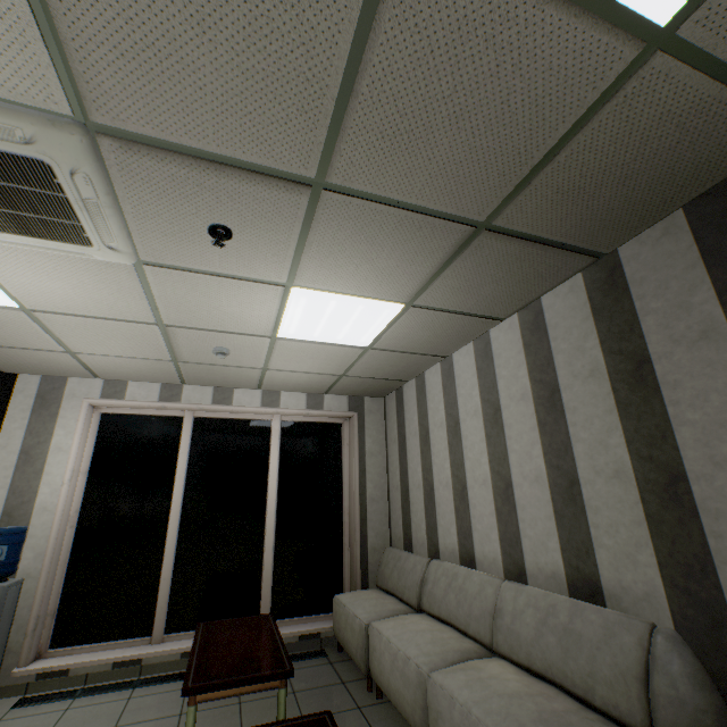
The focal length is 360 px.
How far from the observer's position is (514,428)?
3.16 meters

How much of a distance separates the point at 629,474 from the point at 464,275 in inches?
64.8

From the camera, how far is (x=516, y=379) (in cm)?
319

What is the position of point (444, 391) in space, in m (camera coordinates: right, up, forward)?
(0.95, -0.33, 4.27)

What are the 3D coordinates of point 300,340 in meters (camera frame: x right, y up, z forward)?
(-0.65, 0.24, 3.73)

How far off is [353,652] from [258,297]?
3762 mm

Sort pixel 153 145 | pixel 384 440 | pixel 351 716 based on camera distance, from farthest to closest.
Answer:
1. pixel 384 440
2. pixel 351 716
3. pixel 153 145

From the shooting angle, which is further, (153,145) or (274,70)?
(153,145)

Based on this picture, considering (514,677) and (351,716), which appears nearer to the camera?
(514,677)

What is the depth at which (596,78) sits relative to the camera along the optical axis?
1.40 meters

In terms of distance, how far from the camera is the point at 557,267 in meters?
2.59

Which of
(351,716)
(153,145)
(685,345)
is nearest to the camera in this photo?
(153,145)

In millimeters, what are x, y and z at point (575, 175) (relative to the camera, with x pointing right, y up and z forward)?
(1068, 948, 1833)

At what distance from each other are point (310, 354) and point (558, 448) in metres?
2.57

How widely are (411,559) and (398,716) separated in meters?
1.43

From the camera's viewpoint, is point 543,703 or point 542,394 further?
point 542,394

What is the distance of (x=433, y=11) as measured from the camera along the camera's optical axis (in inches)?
47.1

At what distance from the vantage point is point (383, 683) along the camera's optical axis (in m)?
3.22

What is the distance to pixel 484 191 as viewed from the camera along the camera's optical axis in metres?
1.92

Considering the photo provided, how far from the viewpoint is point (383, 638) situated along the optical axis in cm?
332

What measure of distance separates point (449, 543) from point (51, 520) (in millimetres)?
4474

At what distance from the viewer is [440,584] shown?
12.1 ft

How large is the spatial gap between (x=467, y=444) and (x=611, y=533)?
158cm
